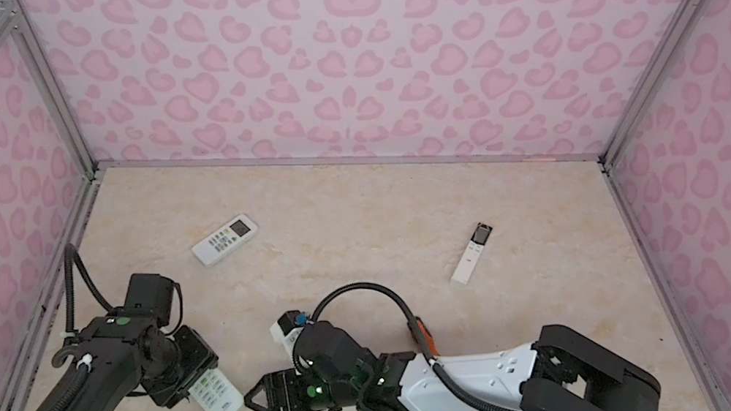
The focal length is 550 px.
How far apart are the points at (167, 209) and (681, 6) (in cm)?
105.0
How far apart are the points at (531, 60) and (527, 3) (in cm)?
13.1
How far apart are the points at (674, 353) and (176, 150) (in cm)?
105.1
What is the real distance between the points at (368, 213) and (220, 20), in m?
0.474
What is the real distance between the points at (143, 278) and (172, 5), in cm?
52.9
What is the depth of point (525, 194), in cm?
118.4
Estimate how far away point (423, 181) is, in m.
1.208
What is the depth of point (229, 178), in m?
1.204
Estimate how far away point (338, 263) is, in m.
1.061
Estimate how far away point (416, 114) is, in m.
1.177
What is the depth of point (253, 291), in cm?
102.2
